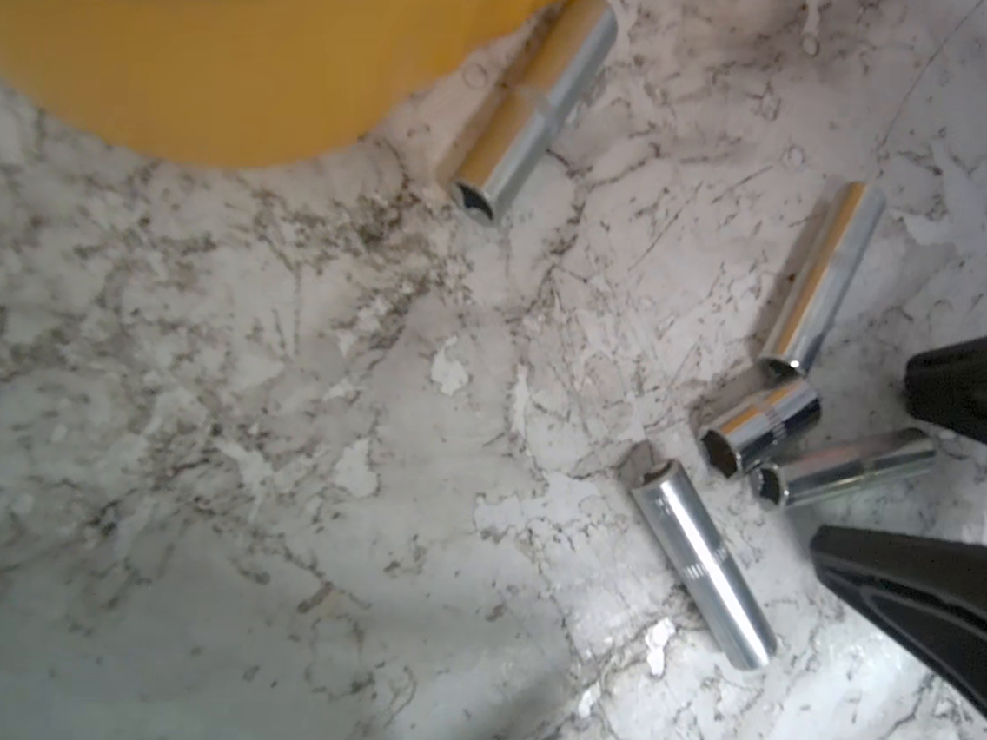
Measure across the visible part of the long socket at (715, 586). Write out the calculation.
True size ≈ 4.8 cm
Edges: (650, 469), (760, 666)
Size in the image = √((760 − 650)² + (666 − 469)²) = 226 px
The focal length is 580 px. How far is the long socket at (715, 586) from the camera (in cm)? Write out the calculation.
Distance from the camera = focal length × true size ÷ size in the image = 580 × 4.8 ÷ 226 = 12.3 cm
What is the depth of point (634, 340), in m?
0.12
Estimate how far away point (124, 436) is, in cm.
9.5
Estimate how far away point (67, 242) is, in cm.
9.2
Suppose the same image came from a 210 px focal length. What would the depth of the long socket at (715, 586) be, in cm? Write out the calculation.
Distance from the camera = focal length × true size ÷ size in the image = 210 × 4.8 ÷ 226 = 4.5 cm
